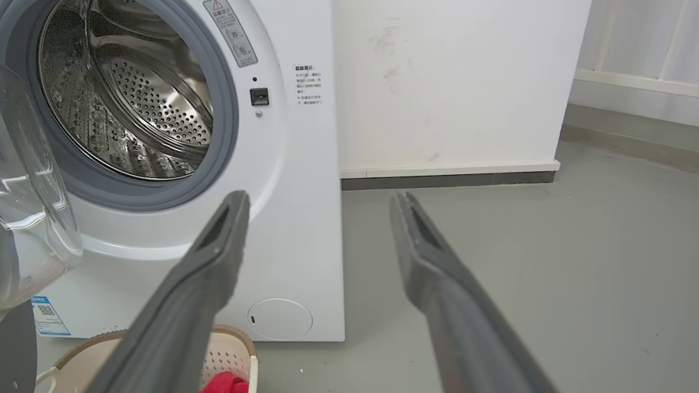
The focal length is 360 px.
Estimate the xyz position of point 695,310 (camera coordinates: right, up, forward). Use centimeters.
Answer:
(68.4, -22.6, 75.7)

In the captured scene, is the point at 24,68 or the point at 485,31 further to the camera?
the point at 485,31

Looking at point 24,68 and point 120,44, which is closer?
point 24,68

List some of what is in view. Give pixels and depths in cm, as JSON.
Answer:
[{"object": "wall", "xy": [468, 33], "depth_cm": 95.1}]

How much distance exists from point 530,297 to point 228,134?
0.700m

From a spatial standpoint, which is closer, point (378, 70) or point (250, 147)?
point (250, 147)

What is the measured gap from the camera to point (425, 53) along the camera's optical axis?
0.971m

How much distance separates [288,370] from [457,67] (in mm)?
851

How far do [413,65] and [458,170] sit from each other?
0.358m

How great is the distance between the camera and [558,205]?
1.089 meters

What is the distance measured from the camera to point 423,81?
3.313 feet

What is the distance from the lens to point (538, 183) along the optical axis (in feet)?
3.920

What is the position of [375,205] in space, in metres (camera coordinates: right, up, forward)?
(0.075, -0.026, 1.116)

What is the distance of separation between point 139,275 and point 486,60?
0.967 m

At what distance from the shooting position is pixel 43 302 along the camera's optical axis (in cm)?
60.5

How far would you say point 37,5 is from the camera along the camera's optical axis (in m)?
0.386

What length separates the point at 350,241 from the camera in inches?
38.01

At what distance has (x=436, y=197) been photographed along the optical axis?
1.138m
